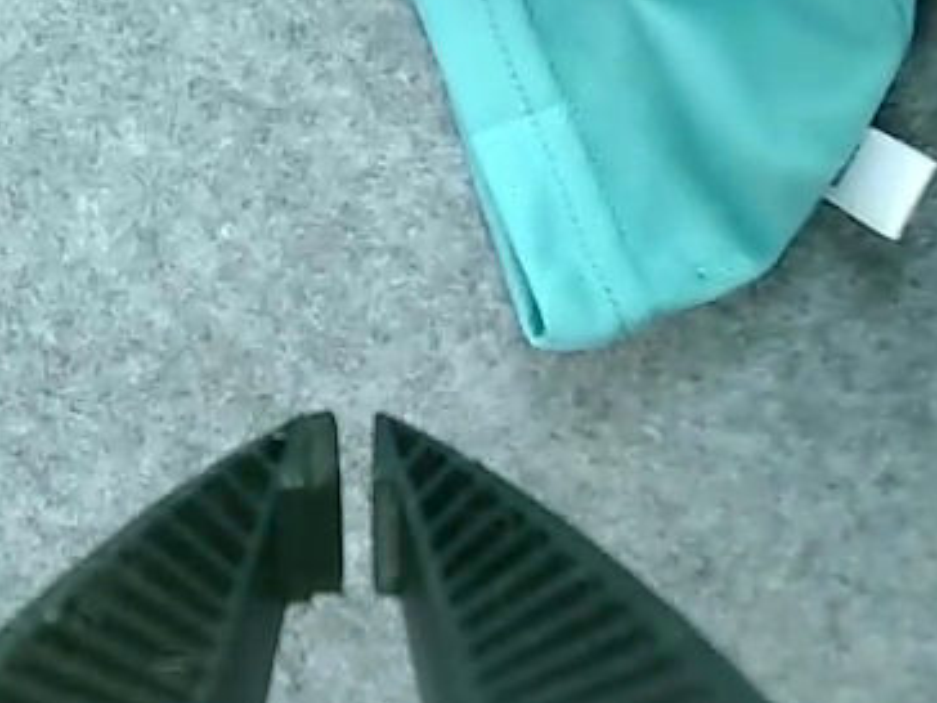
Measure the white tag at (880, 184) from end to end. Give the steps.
Actual span ≈ 1.4 cm
Endpoints: (858, 223), (905, 144)
Span in the image = √((905 − 858)² + (223 − 144)²) = 92 px
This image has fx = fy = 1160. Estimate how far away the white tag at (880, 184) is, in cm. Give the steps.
Depth = focal length × actual span / span in the image = 1160 × 1.4 / 92 = 17.7 cm
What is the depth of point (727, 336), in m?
0.201
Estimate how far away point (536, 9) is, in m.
0.195
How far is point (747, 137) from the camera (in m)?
0.182
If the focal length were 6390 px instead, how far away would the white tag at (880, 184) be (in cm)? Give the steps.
Depth = focal length × actual span / span in the image = 6390 × 1.4 / 92 = 97.2 cm
